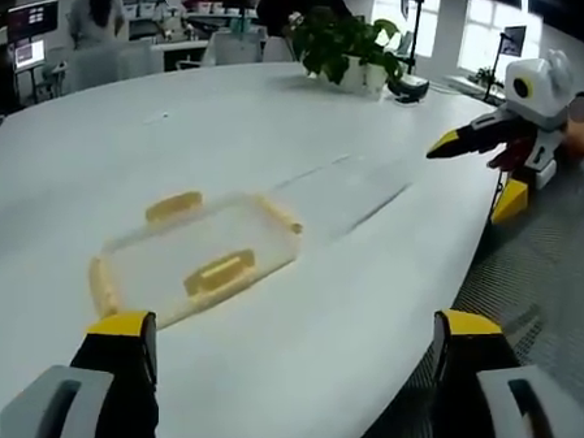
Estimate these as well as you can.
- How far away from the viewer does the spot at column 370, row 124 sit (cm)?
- I'd say 57.8 centimetres.
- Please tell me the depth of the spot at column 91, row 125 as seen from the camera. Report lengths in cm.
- Around 47.5 centimetres.
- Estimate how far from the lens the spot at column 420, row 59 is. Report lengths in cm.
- The spot at column 420, row 59 sits about 446.9 centimetres away.
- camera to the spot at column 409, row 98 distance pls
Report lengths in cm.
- Roughly 83.4 centimetres from the viewpoint.
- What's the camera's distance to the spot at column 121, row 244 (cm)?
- Approximately 23.8 centimetres.
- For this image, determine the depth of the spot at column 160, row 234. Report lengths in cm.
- Estimated at 25.7 centimetres.
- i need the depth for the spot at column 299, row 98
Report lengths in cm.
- Approximately 69.6 centimetres.
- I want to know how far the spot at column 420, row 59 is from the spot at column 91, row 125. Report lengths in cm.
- It's about 586.8 centimetres.
